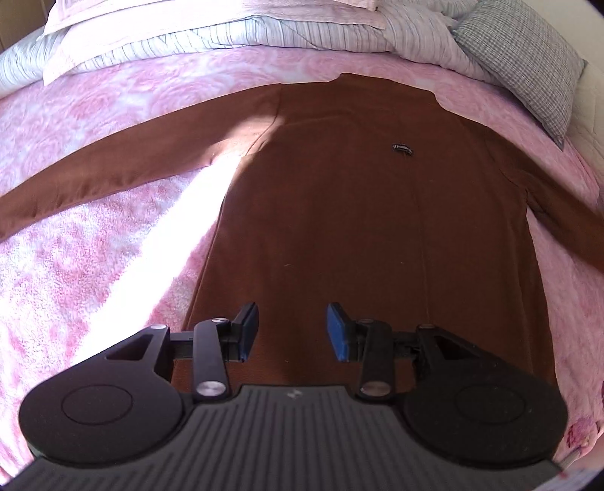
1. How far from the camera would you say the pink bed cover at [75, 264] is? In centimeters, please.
22.9 cm
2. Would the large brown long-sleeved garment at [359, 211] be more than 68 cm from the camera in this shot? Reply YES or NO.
NO
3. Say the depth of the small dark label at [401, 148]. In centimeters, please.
34.4 cm
